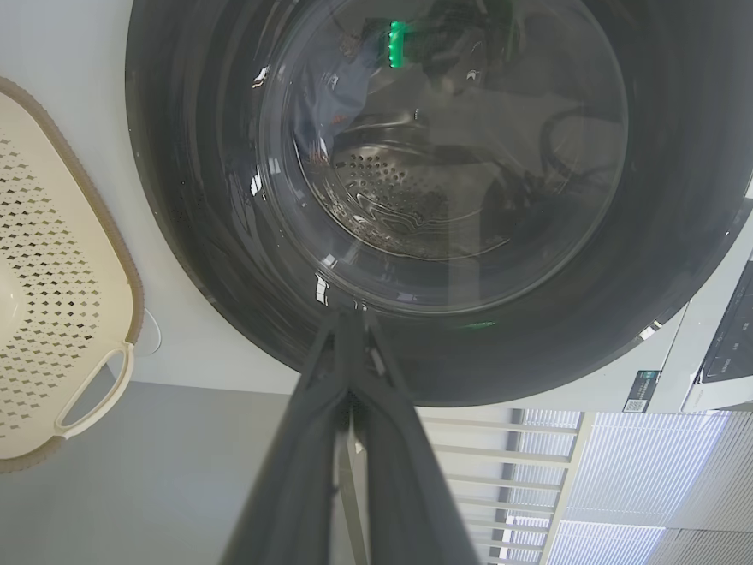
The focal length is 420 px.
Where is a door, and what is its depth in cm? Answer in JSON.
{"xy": [199, 206], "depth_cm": 34.2}
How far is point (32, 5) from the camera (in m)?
0.325
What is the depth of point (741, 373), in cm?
40.0
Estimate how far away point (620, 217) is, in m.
0.315
